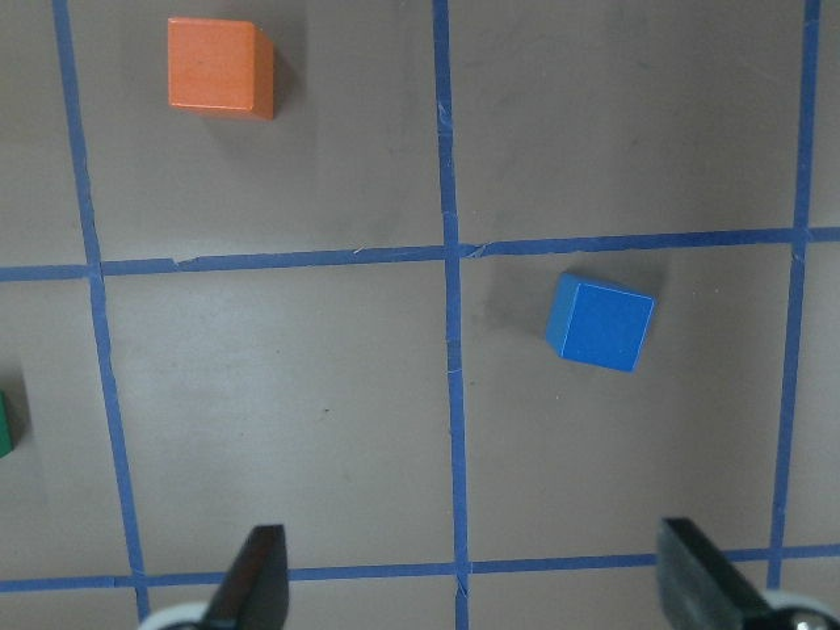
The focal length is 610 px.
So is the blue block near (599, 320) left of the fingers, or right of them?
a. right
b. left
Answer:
a.
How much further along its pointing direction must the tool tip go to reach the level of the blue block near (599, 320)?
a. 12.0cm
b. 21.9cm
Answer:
b.
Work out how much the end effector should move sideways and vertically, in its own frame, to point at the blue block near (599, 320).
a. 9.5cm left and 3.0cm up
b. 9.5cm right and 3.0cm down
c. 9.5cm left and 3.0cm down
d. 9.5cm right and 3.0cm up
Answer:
d.
